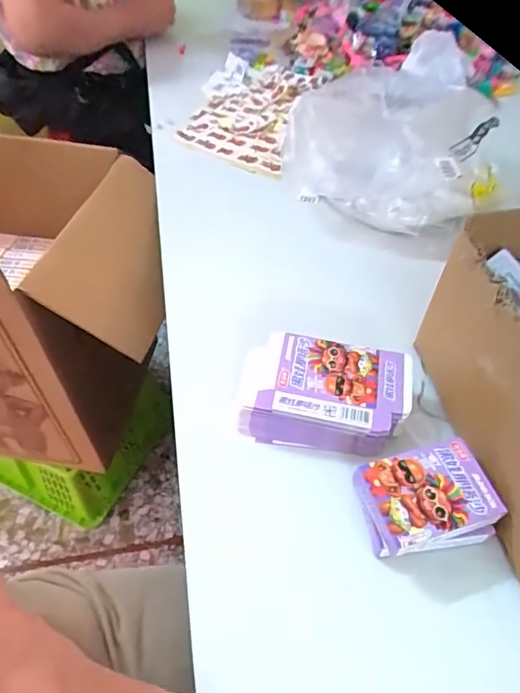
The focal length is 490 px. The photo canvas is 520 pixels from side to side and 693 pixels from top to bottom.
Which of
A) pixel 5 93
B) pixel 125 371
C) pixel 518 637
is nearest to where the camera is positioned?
pixel 518 637

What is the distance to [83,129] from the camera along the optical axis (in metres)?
1.01

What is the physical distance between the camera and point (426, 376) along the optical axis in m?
0.49

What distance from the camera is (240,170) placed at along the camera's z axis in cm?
75.0

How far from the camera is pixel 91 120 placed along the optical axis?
1000mm

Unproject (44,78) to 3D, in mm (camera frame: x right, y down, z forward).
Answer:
(-436, -542, 984)

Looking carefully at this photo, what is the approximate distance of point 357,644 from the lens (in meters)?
0.37

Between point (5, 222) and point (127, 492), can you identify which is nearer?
point (5, 222)

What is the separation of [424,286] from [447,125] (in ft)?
0.70

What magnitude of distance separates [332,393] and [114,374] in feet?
1.85

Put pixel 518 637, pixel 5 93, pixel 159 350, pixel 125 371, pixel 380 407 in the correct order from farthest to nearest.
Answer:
pixel 159 350, pixel 5 93, pixel 125 371, pixel 380 407, pixel 518 637

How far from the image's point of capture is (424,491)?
1.219ft

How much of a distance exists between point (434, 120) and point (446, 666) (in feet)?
1.99

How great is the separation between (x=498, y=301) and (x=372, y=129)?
0.34 metres

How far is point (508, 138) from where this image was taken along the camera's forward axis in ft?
2.27

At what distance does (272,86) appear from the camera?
88.4 centimetres

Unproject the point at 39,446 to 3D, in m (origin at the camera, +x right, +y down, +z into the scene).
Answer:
(-0.405, 0.183, 0.901)

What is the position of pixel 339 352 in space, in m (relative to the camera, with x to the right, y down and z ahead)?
(0.074, 0.006, 0.455)

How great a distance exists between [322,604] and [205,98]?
82.1cm

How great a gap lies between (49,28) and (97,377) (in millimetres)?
650

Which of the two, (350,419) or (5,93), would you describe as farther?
(5,93)

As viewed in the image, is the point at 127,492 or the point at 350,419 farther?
the point at 127,492

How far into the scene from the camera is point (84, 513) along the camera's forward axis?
3.448ft
